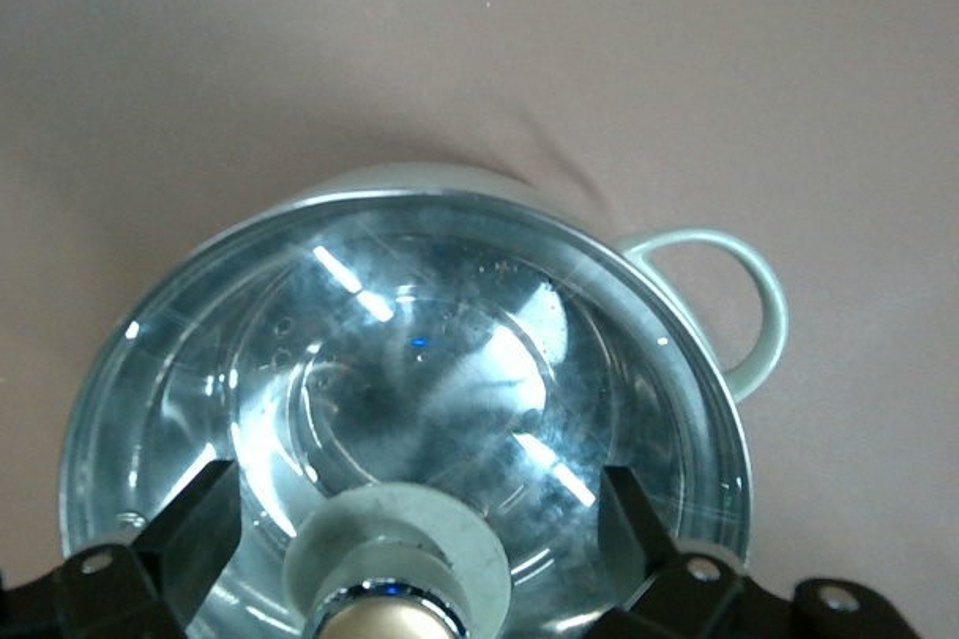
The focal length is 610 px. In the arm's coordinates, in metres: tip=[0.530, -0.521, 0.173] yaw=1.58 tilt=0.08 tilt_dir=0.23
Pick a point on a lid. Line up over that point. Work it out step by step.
Lid: pixel (451, 343)
Spot straight below the gripper: (429, 391)
Error right in the image ≈ 0.009 m
Error up in the image ≈ 0.020 m
Image right, in the arm's axes = (cos(yaw), sin(yaw)) = (cos(1.58), sin(1.58)) = (-0.009, 1.000)
Image up, in the arm's axes = (-sin(yaw), cos(yaw)) = (-1.000, -0.009)
Move = error right · image right + error up · image up = 0.009 · (-0.009, 1.000) + 0.020 · (-1.000, -0.009) = (-0.020, 0.009) m
Target = tip + move = (0.530, -0.521) + (-0.020, 0.009) = (0.510, -0.512) m
Length of the move = √((-0.020)² + 0.009²) = 0.022 m
Lined up before the move (within 0.02 m)? 0.022 ≥ 0.02, so no
